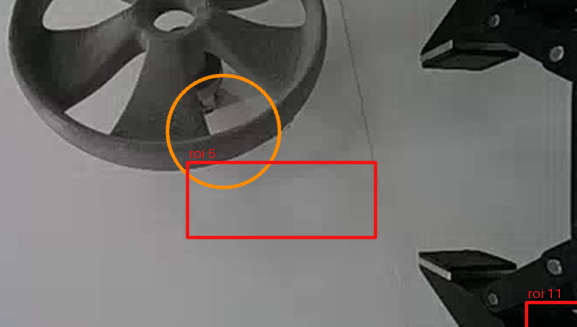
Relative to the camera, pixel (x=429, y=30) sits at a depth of 50.6 centimeters.
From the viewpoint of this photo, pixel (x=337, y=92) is 47.5 centimeters away.
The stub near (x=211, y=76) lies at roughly 41.7 centimeters from the camera.
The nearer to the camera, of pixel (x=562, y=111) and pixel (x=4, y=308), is pixel (x=4, y=308).
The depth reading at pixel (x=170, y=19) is 49.9 centimeters.
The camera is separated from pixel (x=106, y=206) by 42.4 centimeters.
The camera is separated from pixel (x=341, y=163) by 44.8 centimeters.
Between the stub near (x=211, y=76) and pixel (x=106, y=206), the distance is 19.7 centimeters.
